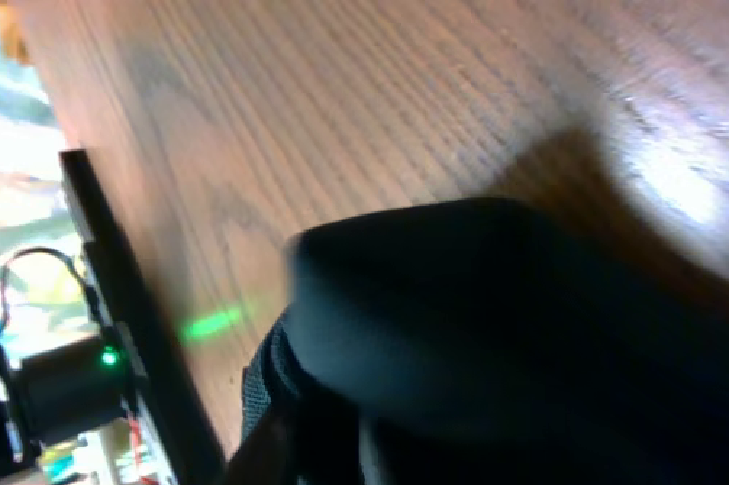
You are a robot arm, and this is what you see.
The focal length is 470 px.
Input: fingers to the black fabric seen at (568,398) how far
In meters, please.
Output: Approx. 0.047 m.
